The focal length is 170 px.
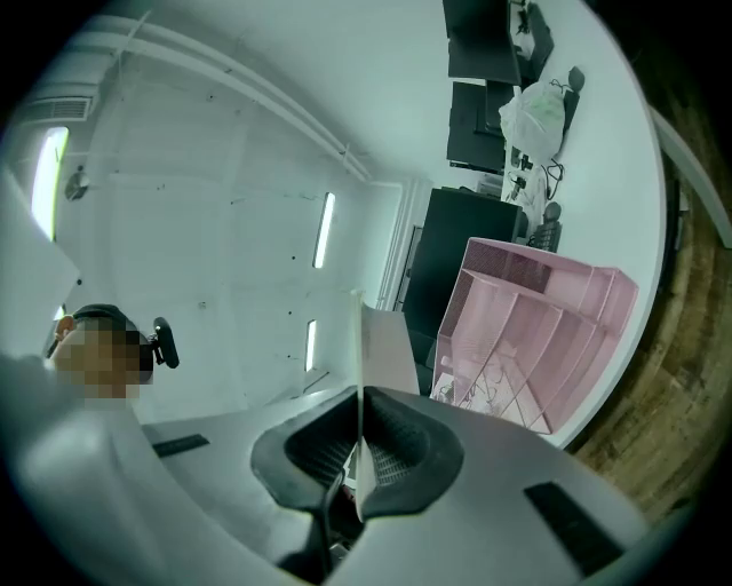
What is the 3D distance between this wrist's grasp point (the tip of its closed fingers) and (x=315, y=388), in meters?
4.74

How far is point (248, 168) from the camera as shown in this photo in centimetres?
154.4

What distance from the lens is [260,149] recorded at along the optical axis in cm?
153.9

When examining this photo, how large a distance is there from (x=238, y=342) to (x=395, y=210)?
11.206ft

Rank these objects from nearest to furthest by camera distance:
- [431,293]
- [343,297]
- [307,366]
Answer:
[431,293] → [307,366] → [343,297]

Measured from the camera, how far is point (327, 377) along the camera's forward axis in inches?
175.31

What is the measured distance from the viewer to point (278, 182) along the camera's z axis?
6.489 feet

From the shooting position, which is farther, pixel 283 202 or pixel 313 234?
pixel 313 234

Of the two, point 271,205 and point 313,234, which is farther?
point 313,234

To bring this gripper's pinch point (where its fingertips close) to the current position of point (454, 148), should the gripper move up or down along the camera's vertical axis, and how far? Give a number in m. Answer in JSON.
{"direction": "up", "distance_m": 0.874}

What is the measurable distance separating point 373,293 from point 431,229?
2.93 m

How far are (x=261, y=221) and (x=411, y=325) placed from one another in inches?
93.04

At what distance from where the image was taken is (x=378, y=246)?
3.30 meters

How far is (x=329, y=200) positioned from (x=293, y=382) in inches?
149.41

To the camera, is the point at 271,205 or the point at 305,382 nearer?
the point at 271,205

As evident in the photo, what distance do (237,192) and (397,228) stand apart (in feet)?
8.29

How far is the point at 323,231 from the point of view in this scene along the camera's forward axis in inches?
93.11

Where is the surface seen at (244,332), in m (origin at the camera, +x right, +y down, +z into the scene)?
(-1.815, 0.527, 2.201)

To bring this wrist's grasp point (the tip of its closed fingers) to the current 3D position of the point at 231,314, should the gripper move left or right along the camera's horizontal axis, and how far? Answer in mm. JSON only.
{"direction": "left", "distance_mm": 1812}

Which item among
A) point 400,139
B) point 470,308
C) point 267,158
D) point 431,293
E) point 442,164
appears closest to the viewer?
point 470,308

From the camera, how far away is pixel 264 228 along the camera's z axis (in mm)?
2075

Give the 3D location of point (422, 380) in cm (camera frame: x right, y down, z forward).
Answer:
(39.1, 59.4, 112.0)

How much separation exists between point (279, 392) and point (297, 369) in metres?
0.65

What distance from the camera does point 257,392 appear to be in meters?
2.63

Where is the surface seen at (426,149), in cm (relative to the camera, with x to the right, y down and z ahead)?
(86.3, -216.7, 200.3)

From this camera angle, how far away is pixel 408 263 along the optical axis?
3483mm

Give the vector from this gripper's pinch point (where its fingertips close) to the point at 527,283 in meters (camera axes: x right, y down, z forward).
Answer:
(0.502, -0.095, 0.311)
